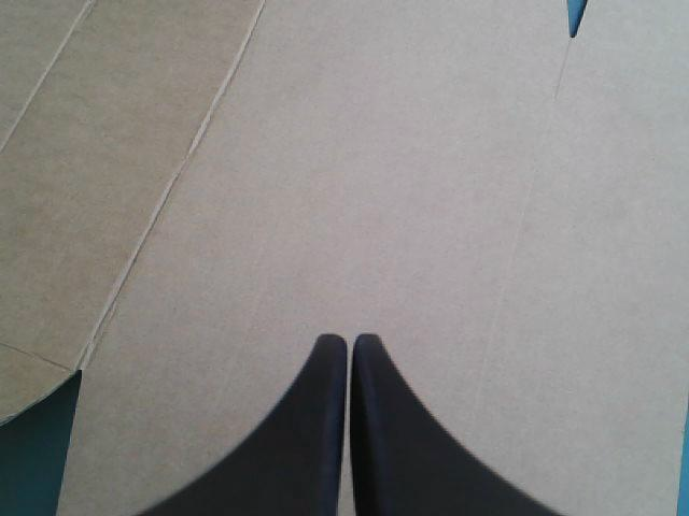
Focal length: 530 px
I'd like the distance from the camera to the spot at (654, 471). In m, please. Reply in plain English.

It's about 0.258 meters away.

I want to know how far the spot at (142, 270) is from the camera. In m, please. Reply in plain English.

0.272 meters from the camera.

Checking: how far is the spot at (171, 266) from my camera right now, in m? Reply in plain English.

0.273 meters.

